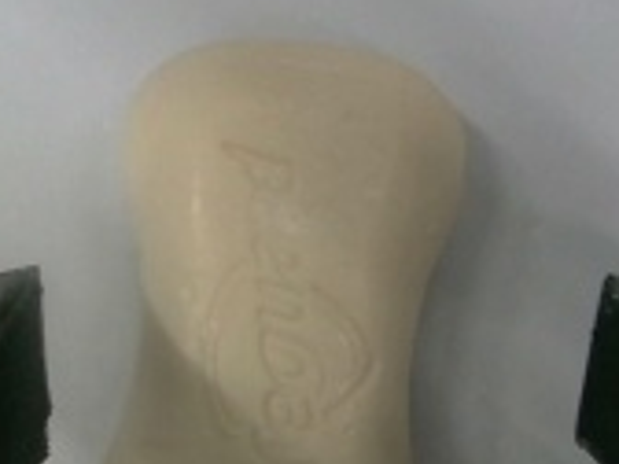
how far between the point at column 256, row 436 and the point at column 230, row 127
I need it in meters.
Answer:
The distance is about 0.041m.
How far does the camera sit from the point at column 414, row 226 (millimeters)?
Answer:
Estimated at 115mm.
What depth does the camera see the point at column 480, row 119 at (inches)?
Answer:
It's about 5.7in away.
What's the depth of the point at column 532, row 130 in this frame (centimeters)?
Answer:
About 14.6cm.
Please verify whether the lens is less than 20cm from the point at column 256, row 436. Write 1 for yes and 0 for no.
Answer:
1
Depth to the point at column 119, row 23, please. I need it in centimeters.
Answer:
About 14.3cm from the camera.
